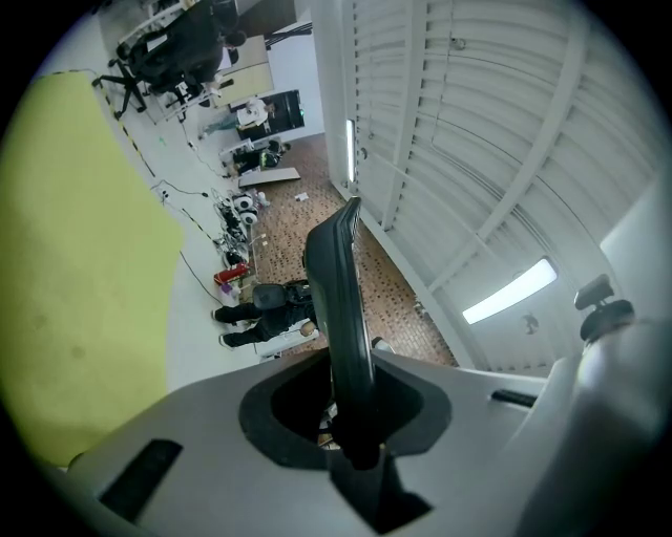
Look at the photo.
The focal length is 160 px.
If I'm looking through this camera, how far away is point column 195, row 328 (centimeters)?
Estimated at 109.0 cm.

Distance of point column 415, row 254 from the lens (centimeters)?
About 297.3 cm.

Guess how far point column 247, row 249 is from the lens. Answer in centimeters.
Around 315.9 cm.

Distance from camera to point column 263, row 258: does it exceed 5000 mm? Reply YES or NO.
NO.

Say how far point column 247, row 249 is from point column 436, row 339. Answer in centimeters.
Looks like 399.0 cm.

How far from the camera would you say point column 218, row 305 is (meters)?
I'd estimate 1.593 m.

